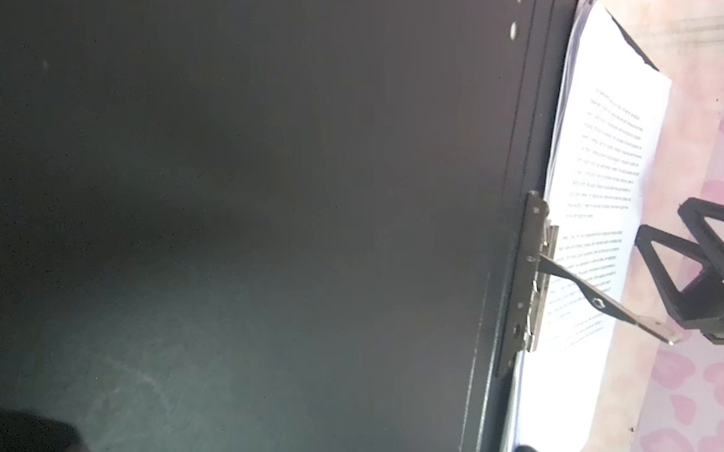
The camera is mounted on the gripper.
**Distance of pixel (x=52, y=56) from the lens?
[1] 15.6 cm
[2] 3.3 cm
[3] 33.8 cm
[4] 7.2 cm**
4

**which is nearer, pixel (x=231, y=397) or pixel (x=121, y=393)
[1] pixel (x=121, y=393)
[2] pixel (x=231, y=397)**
1

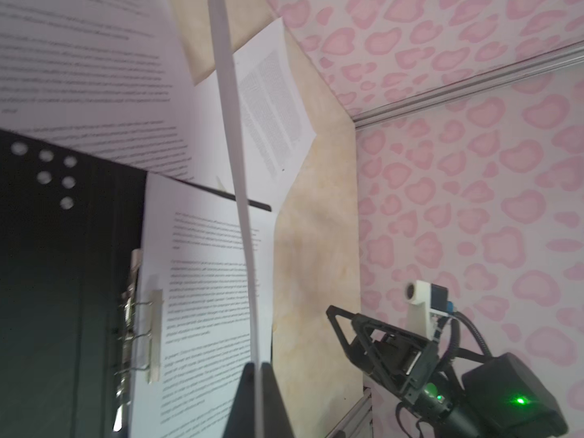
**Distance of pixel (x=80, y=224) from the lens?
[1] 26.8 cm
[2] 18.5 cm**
2

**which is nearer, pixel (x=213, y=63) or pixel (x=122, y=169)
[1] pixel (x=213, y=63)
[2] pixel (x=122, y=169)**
2

